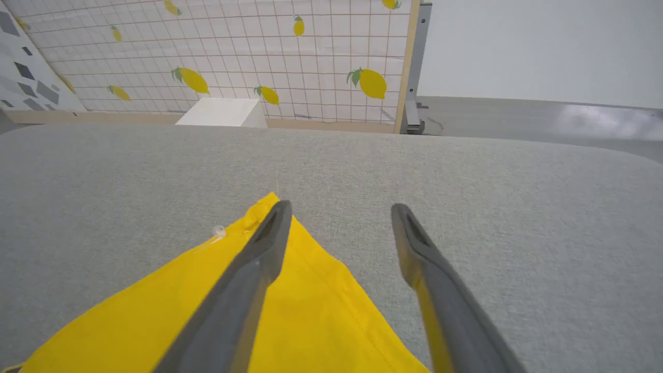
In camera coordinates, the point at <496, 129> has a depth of 93 centimetres.
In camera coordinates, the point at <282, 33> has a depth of 70 centimetres.
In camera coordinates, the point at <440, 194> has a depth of 25 centimetres.
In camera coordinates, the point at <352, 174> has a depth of 27 centimetres.
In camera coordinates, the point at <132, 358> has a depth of 15 centimetres.
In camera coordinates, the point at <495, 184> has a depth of 25 centimetres.
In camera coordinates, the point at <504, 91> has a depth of 89 centimetres.
